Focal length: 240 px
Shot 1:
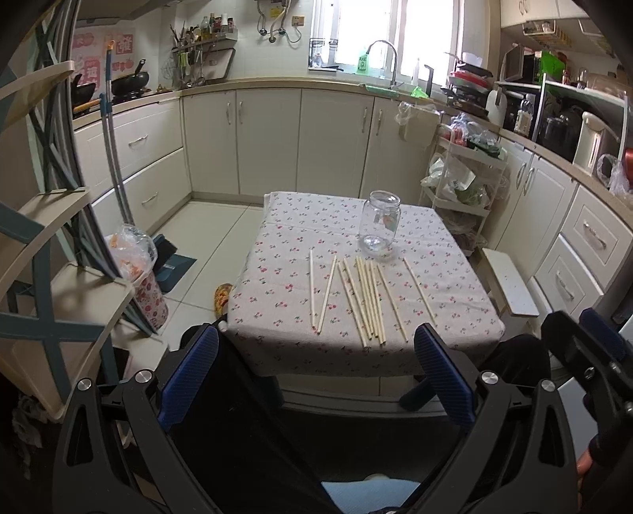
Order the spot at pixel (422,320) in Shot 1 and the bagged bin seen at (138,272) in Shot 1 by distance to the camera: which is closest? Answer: spot at pixel (422,320) in Shot 1
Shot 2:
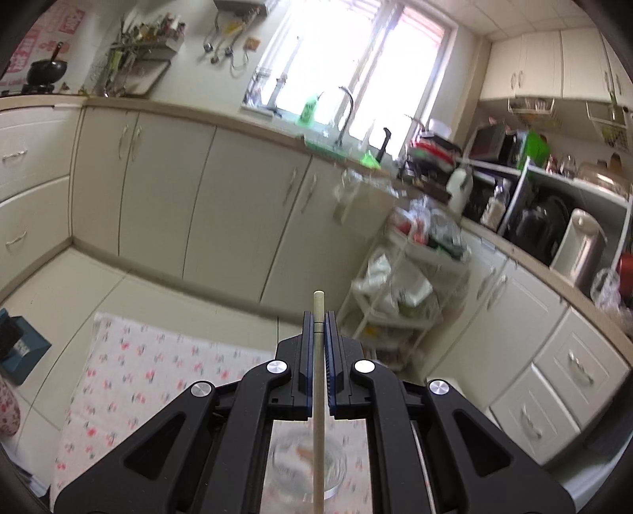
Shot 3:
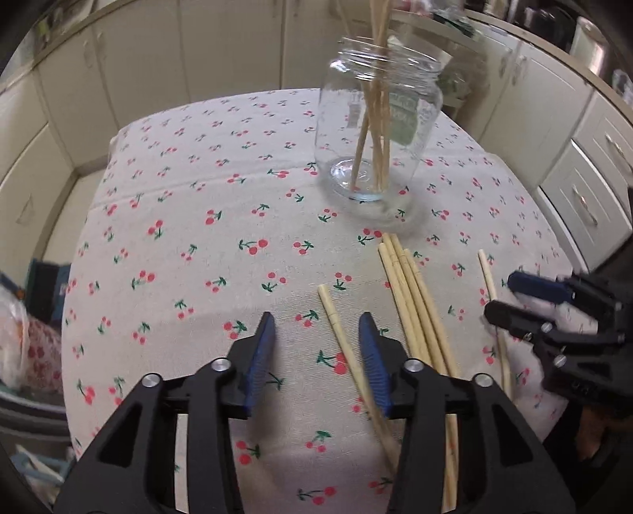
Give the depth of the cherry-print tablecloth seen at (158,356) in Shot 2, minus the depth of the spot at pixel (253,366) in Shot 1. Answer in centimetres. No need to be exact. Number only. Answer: -9
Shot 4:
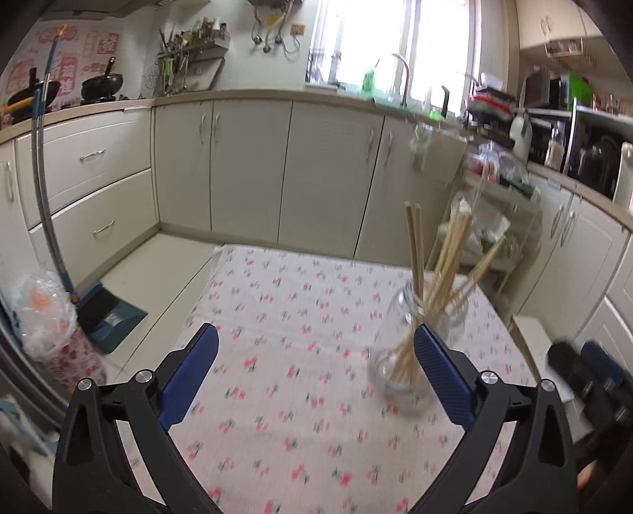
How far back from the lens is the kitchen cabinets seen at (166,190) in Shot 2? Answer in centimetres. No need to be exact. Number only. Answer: 81
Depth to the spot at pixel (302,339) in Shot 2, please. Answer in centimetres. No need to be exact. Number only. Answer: 10
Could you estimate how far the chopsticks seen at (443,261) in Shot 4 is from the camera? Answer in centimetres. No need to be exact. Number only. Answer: 22
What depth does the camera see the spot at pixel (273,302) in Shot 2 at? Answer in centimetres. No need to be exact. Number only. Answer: 109
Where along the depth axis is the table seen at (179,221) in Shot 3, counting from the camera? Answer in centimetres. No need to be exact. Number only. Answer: 16
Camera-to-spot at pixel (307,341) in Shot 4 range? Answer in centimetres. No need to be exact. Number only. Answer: 29
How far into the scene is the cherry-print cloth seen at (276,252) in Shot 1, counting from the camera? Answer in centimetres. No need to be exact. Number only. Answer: 50
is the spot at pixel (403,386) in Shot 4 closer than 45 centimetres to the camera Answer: yes
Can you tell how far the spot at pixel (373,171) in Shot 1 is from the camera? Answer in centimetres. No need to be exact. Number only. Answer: 126
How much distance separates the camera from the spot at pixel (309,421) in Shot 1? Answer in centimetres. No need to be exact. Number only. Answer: 59
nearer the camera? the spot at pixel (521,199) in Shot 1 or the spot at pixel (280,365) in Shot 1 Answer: spot at pixel (280,365) in Shot 1
